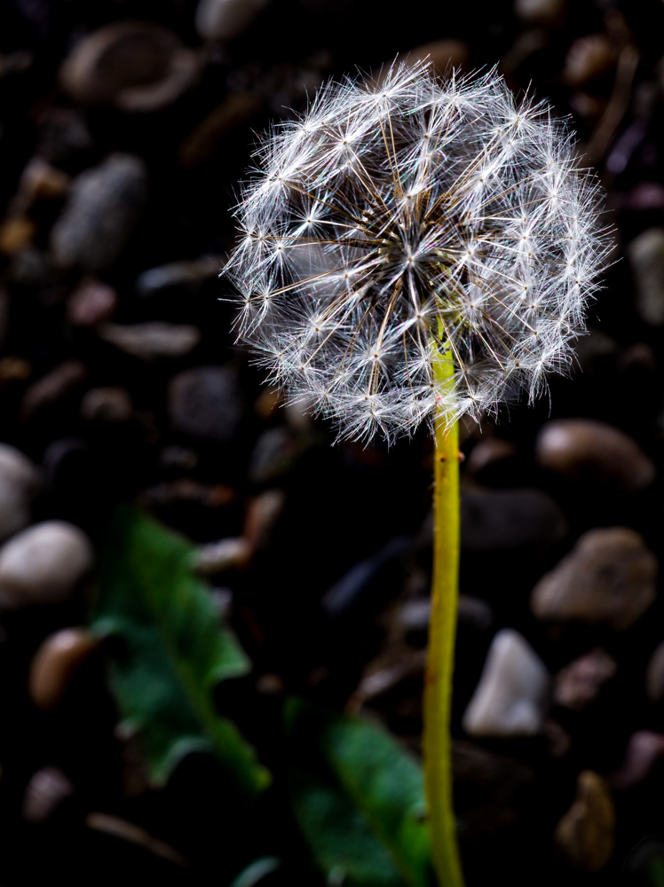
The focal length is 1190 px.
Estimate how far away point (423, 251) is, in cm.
12.9
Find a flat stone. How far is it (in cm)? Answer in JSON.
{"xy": [594, 453], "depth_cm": 20.0}
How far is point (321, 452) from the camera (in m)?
0.21
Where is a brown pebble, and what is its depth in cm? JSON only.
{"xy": [599, 581], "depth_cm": 19.6}
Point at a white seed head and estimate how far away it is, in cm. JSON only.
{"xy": [415, 249], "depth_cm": 12.9}
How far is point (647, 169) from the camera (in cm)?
21.2
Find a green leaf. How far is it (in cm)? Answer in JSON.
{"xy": [168, 650], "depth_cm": 18.5}
